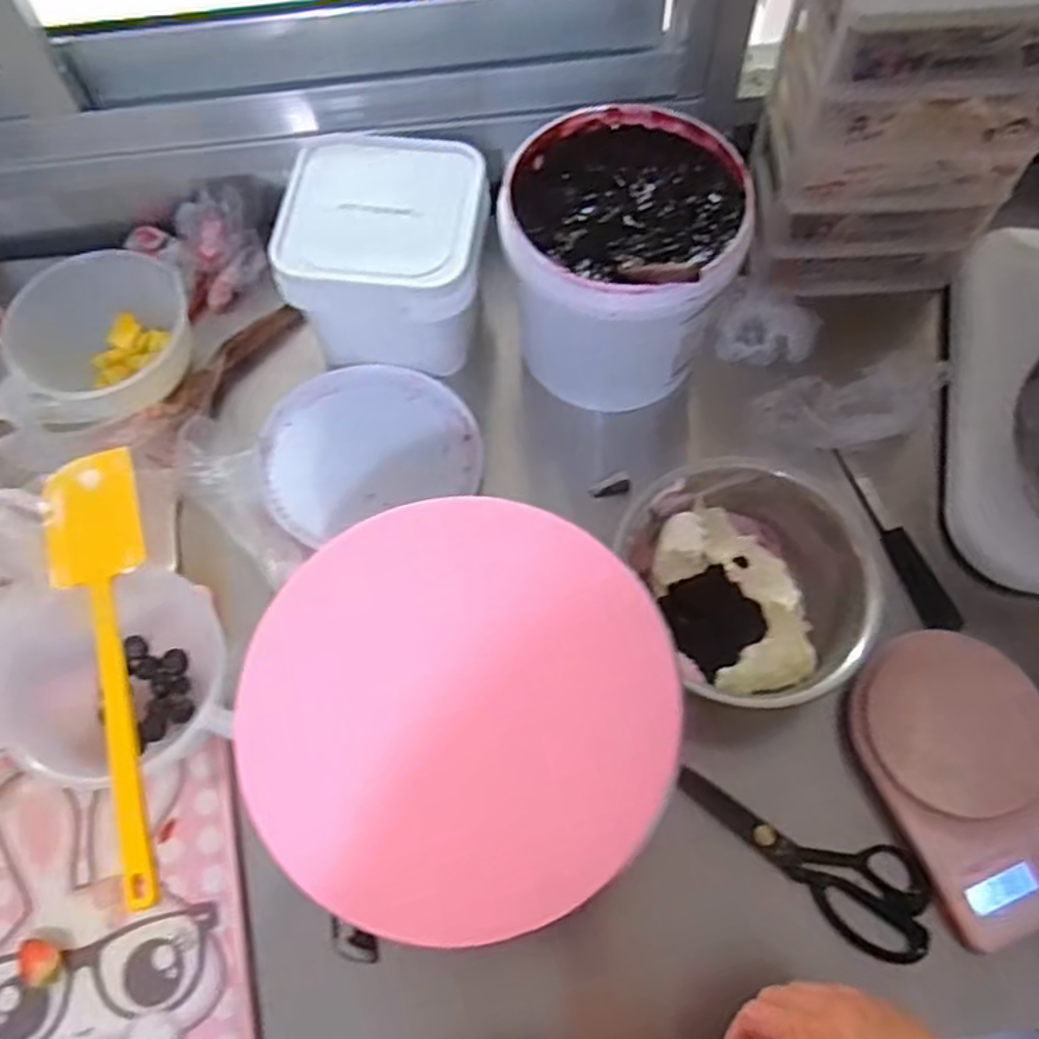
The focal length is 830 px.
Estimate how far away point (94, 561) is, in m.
0.574
